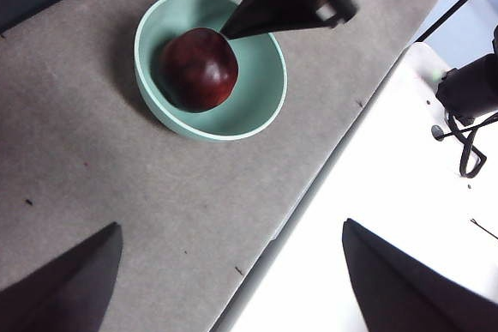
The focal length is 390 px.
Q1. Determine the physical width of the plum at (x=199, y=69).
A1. 2.3 inches

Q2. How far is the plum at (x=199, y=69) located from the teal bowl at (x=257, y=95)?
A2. 2.6 inches

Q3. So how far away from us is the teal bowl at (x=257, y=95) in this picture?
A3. 12.9 inches

